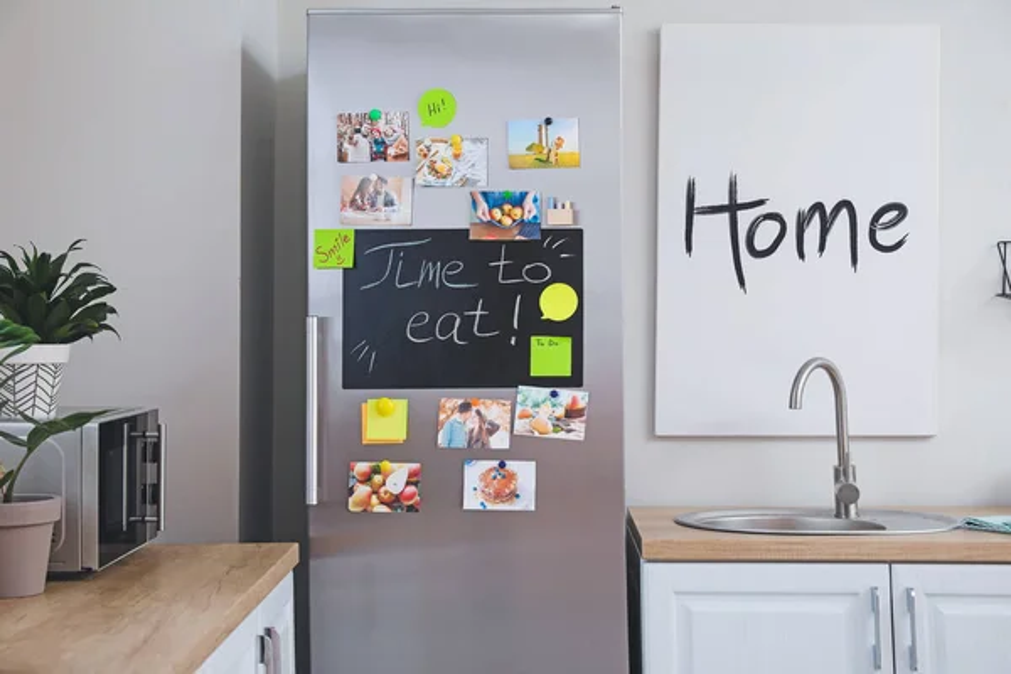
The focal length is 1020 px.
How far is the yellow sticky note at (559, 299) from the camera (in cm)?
214.1
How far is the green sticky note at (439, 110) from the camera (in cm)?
216.4
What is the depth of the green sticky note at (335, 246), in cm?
214.5
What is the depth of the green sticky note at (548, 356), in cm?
213.5
